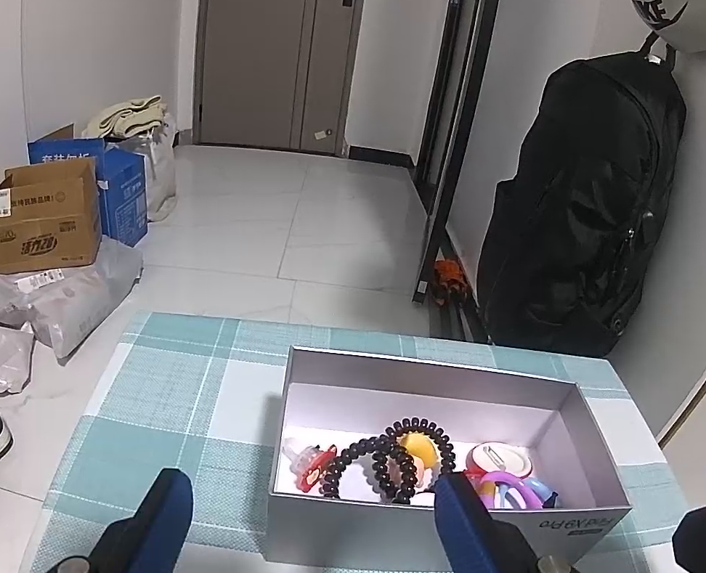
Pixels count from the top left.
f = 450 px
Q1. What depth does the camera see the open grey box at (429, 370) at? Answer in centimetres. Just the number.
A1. 24.9

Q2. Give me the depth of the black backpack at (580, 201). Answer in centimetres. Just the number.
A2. 46.9

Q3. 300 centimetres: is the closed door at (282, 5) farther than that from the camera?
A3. nope

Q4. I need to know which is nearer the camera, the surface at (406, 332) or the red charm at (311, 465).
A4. red charm at (311, 465)

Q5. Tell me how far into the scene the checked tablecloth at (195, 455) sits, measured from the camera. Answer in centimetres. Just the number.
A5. 23.3

